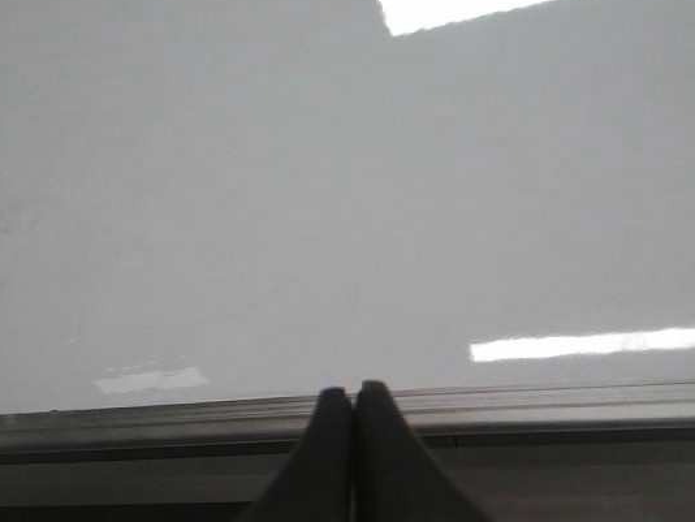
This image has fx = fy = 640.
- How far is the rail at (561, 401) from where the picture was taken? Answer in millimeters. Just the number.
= 291
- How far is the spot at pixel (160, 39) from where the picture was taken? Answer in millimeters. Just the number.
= 391
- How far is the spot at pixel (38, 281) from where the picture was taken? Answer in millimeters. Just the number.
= 385
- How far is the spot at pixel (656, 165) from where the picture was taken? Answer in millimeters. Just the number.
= 299
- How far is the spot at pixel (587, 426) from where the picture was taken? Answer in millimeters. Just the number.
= 285
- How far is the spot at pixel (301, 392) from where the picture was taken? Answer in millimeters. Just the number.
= 327
